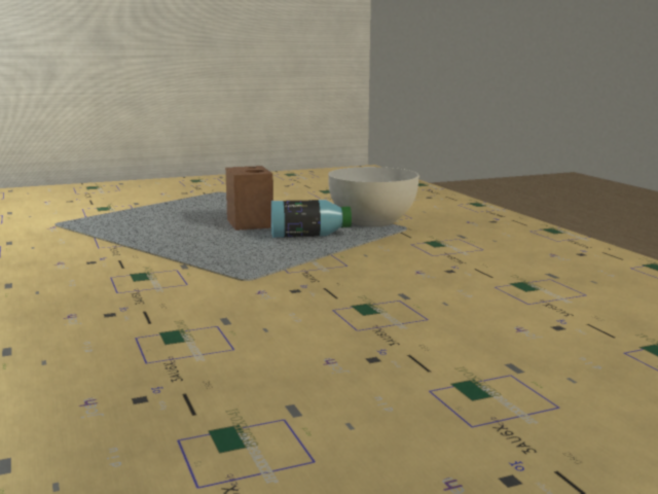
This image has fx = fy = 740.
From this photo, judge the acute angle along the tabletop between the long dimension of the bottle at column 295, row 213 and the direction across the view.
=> ~7 deg.
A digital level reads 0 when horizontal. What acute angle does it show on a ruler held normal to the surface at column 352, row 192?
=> ~6 deg.
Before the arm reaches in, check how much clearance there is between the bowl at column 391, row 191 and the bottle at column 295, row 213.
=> ~0.5 inches.
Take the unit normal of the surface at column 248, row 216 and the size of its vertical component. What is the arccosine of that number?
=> ~90 deg.
